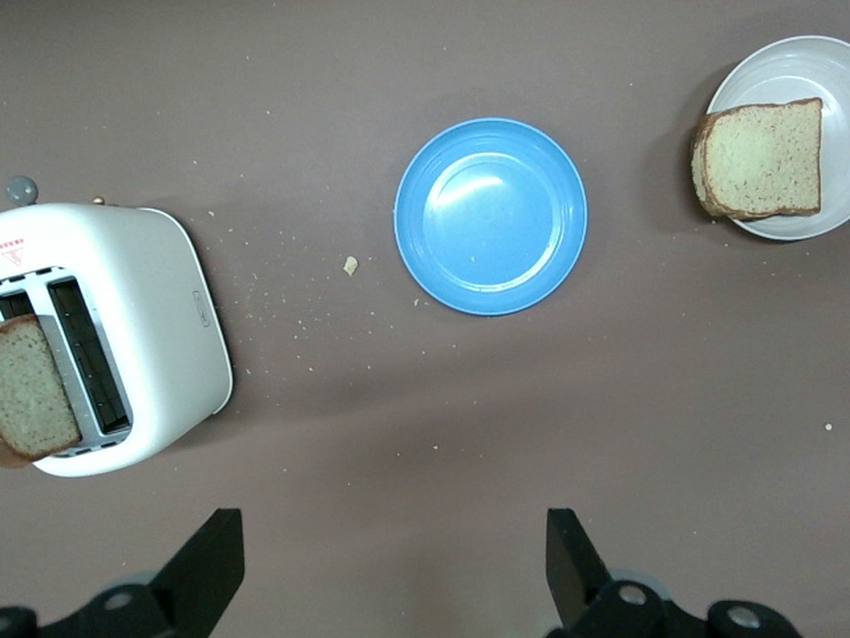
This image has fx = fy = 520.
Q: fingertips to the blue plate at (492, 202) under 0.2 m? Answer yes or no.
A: no
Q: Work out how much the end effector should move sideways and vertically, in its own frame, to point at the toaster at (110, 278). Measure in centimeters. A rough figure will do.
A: To line the gripper up with the toaster at (110, 278) in its own frame, it should move 24 cm left and 8 cm up.
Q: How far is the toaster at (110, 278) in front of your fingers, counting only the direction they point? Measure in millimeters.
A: 244 mm forward.
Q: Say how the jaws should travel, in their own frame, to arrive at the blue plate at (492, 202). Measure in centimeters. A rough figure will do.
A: It's 8 cm right, 16 cm up and 39 cm forward in the gripper's frame.
